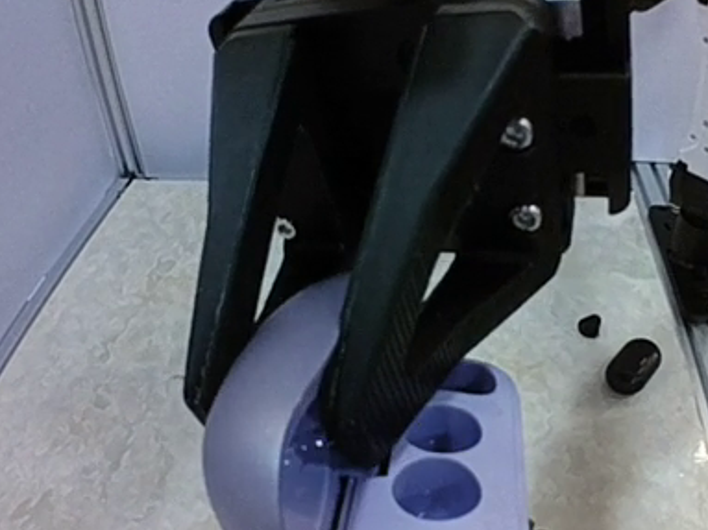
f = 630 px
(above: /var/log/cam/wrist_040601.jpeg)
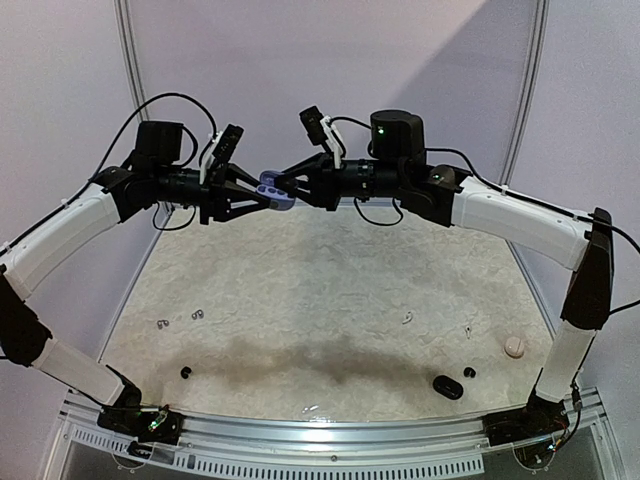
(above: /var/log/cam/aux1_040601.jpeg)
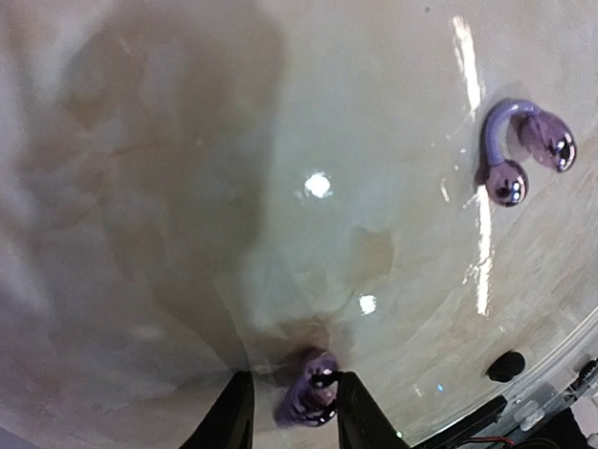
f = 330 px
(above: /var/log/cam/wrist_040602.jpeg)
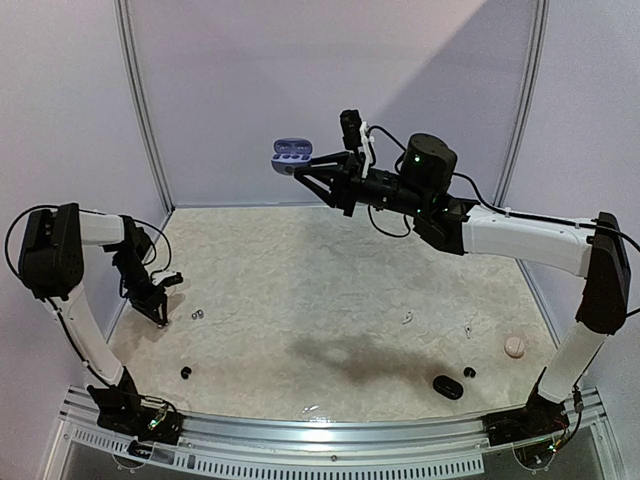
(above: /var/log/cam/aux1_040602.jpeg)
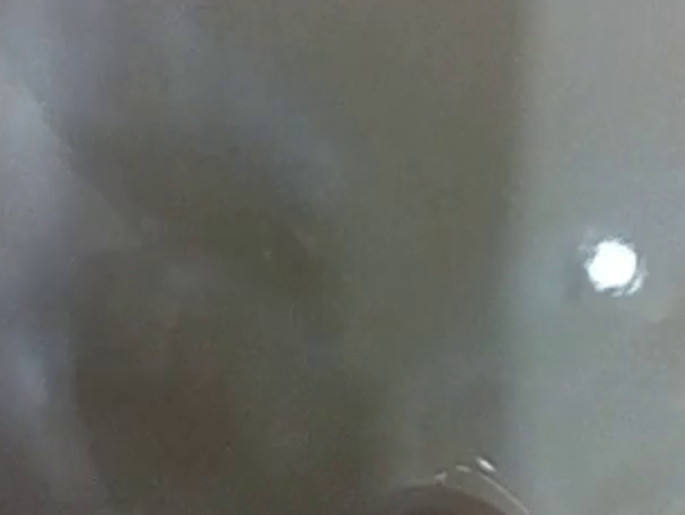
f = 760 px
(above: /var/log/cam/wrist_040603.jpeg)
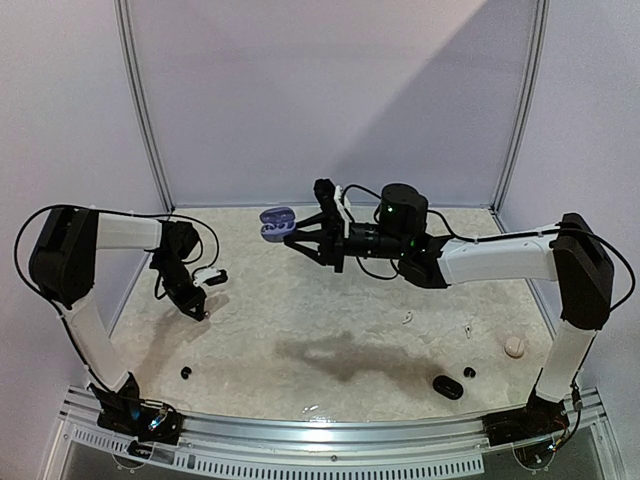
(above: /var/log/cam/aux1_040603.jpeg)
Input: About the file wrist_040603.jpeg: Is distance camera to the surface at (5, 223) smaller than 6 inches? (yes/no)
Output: Yes.
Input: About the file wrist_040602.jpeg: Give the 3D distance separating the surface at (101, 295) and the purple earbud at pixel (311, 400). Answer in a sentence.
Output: distance from the surface at (101, 295) to the purple earbud at pixel (311, 400) is roughly 2.8 inches
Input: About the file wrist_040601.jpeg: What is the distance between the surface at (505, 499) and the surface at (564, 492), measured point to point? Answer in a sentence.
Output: Measured point to point, the surface at (505, 499) and the surface at (564, 492) are 17.0 inches apart.
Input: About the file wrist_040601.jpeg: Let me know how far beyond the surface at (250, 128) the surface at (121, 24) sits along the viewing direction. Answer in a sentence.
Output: Behind the surface at (250, 128), at a greater camera distance, sits the surface at (121, 24), by 27.1 inches.
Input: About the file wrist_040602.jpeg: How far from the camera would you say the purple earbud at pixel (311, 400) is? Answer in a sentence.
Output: The camera is separated from the purple earbud at pixel (311, 400) by 3.8 inches.
